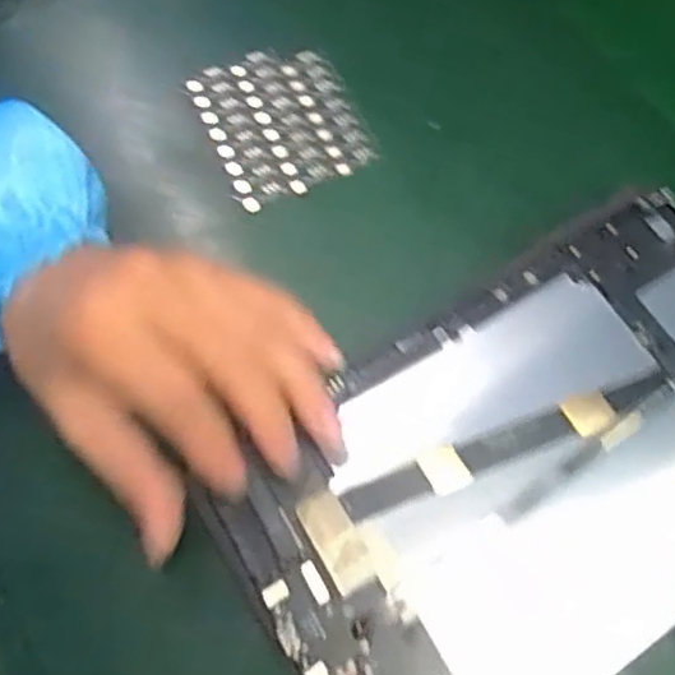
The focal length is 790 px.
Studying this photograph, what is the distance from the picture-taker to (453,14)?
1.434ft

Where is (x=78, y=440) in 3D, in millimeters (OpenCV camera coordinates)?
(-91, 36, 301)

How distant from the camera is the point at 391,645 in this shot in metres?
0.287

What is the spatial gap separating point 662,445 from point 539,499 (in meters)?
0.053

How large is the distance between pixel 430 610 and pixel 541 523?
2.03 inches

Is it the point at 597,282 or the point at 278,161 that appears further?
the point at 278,161

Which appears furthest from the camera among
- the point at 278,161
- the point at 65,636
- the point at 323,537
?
the point at 278,161

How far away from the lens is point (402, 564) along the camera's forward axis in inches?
11.65

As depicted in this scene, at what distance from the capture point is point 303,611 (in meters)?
0.294

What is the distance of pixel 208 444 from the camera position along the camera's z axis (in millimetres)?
279

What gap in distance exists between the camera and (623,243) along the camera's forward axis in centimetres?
33.8

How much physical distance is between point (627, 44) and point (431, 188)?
0.457 feet

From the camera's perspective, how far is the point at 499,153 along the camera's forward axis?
0.408 m

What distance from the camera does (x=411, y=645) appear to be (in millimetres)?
287

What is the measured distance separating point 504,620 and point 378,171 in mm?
236

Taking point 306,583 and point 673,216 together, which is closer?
point 306,583

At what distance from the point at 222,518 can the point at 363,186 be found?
19.5cm

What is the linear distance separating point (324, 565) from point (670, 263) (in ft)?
0.629

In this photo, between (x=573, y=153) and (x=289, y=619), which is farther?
(x=573, y=153)

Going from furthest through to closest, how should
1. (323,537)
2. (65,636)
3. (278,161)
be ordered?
(278,161) → (65,636) → (323,537)

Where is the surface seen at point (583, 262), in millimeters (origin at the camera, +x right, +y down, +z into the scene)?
(108, -33, 336)

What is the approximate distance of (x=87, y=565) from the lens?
1.118 feet

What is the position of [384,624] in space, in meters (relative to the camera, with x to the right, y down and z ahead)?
(0.018, 0.100, 0.290)
